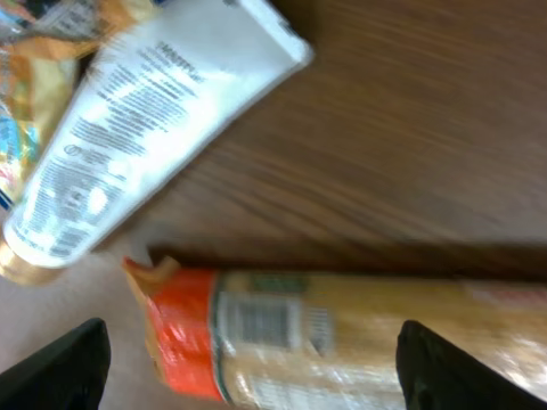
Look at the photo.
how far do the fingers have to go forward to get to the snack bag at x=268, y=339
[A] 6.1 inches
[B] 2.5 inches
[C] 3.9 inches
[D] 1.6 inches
[B] 2.5 inches
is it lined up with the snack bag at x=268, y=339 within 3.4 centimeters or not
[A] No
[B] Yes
[A] No
